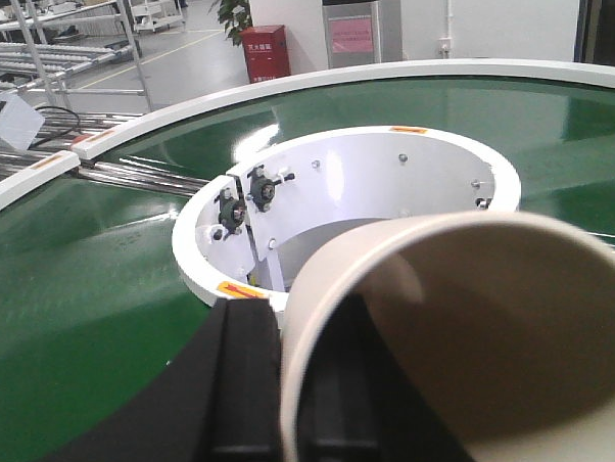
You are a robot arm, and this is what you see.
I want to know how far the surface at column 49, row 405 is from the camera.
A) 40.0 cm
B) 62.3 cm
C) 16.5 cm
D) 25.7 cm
B
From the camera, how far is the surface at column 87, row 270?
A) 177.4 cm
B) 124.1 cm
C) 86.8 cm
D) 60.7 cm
C
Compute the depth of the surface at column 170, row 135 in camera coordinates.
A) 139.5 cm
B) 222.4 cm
A
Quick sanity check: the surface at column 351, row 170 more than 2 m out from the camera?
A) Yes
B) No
B
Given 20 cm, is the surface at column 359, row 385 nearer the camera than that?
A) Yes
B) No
A
